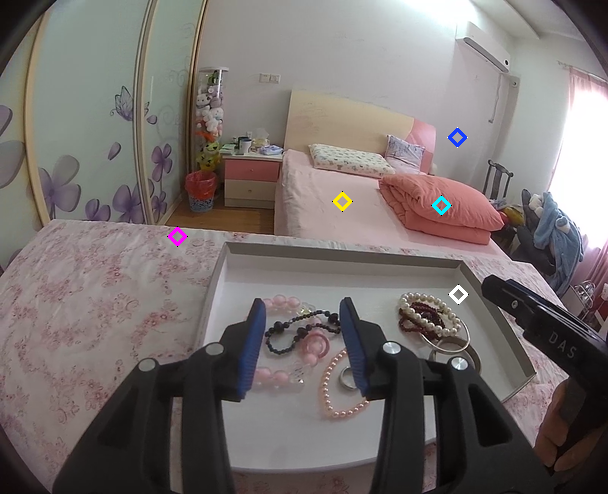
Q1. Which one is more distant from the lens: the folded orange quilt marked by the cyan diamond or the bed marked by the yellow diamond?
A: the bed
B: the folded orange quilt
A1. A

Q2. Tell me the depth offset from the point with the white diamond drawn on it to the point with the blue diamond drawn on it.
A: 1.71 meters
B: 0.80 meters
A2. A

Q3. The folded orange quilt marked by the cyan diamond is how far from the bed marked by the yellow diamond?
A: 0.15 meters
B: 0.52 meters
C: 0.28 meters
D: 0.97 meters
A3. B

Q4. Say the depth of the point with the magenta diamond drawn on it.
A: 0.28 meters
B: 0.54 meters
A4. A

